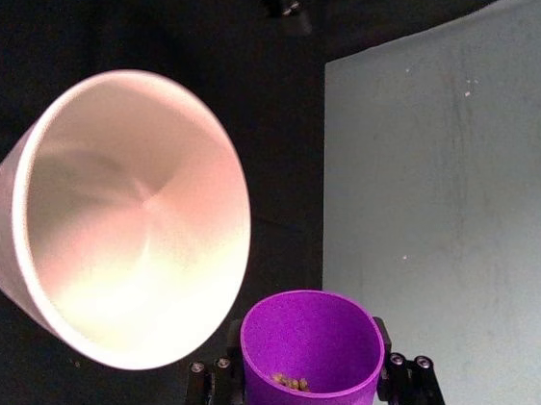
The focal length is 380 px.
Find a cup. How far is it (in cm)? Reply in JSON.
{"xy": [115, 224], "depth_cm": 22.6}
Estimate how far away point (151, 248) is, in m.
0.234
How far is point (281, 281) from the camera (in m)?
0.403
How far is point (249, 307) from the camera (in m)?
0.354
